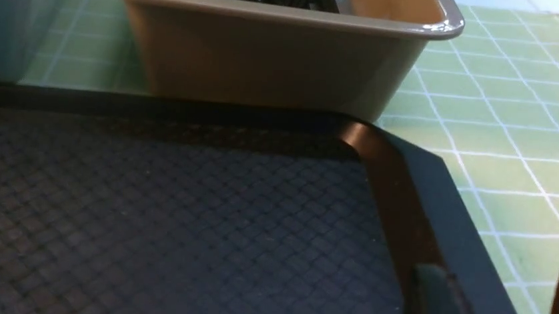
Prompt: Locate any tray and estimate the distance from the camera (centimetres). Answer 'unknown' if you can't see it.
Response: <112, 232>, 31.2 cm

